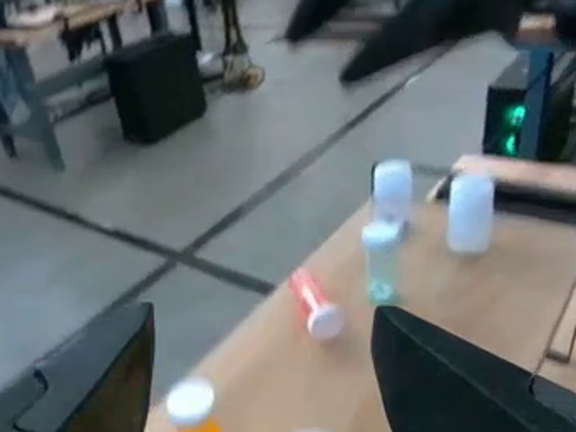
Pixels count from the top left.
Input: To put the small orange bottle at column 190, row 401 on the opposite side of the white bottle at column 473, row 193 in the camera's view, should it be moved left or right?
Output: right
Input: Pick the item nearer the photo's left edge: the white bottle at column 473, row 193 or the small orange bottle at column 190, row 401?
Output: the small orange bottle
